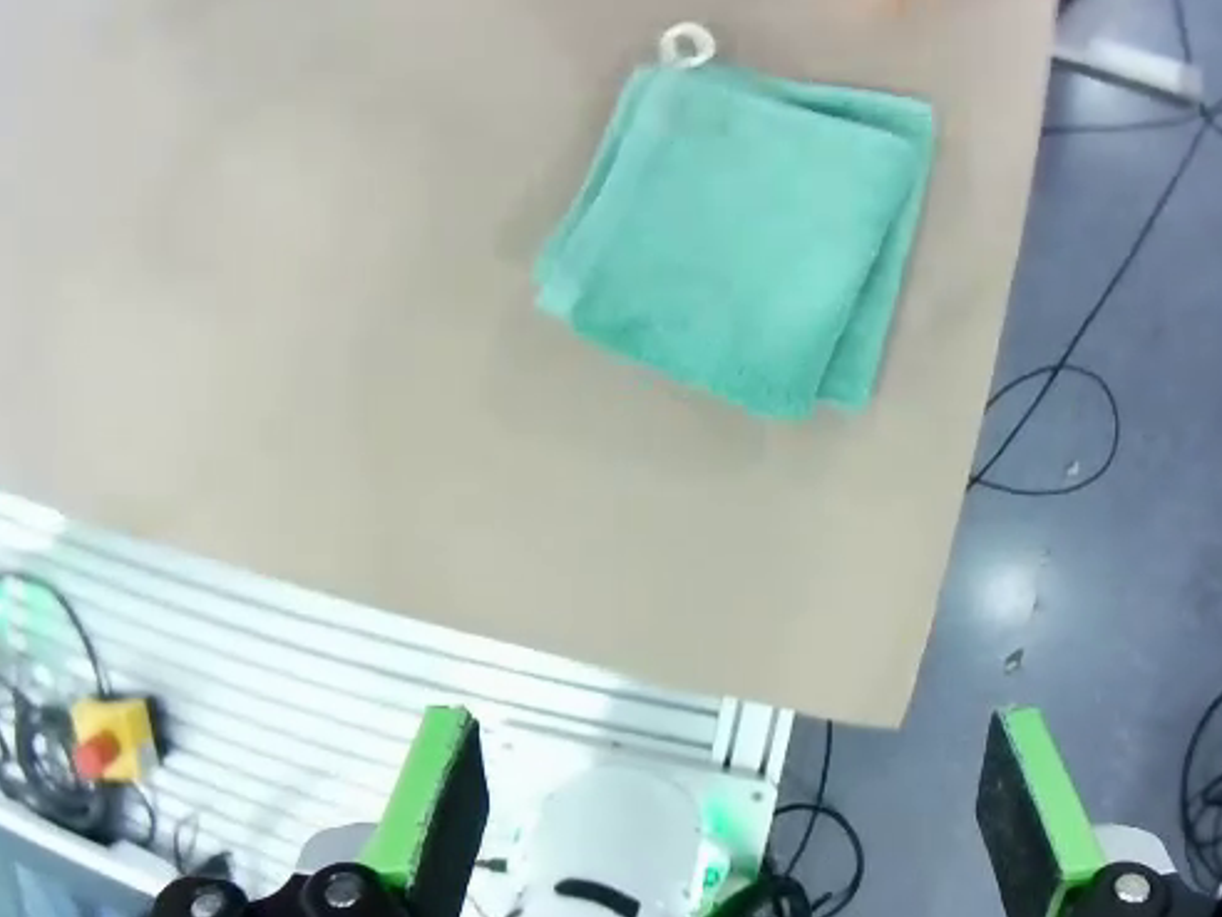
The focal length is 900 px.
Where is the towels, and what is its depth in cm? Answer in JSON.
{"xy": [746, 232], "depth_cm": 50.4}
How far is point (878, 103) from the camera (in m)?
0.502
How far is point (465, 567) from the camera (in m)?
0.570
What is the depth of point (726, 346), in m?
0.506
